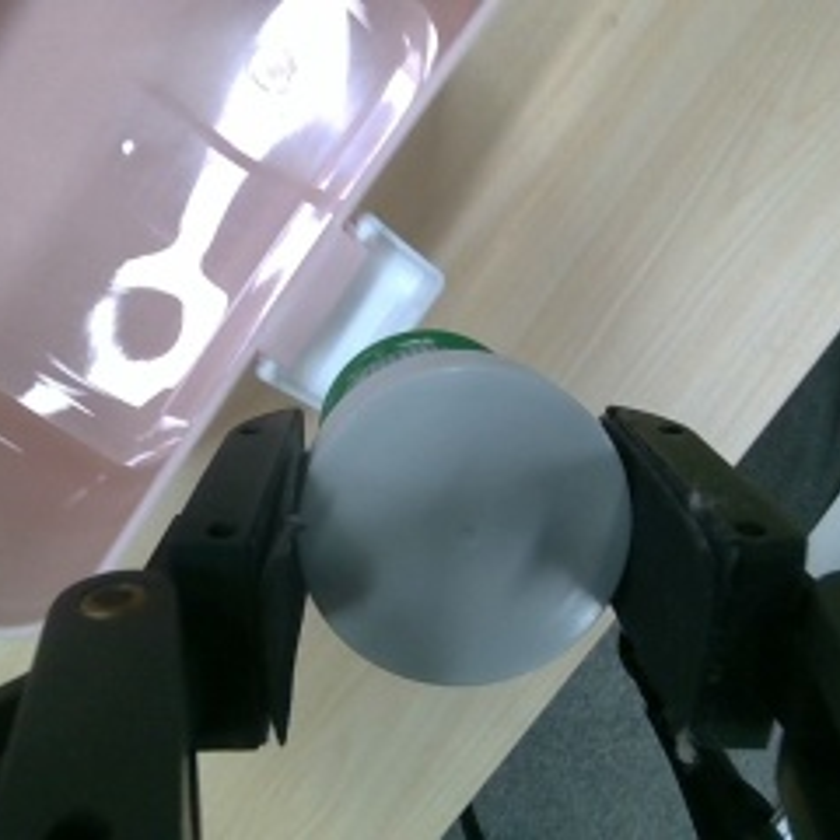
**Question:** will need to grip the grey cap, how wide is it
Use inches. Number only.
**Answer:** 1.6

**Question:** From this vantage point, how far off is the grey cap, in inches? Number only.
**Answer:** 3.5

